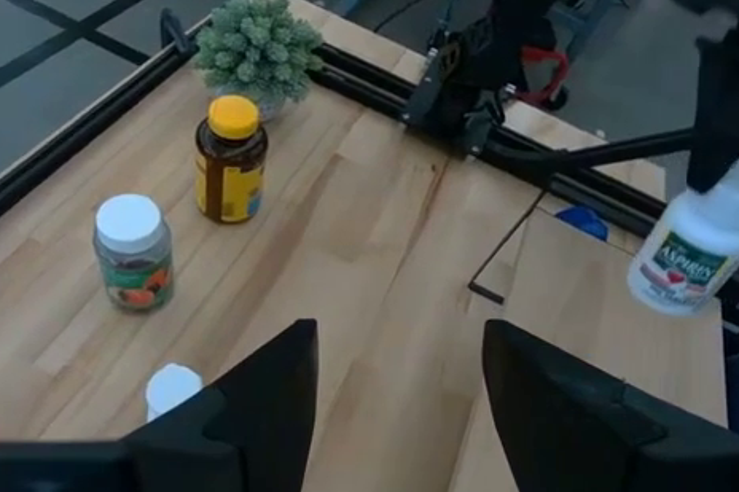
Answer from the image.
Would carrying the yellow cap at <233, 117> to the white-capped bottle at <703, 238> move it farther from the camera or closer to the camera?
closer
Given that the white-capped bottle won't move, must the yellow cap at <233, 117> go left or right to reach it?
right
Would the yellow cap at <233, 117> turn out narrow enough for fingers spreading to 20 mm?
no
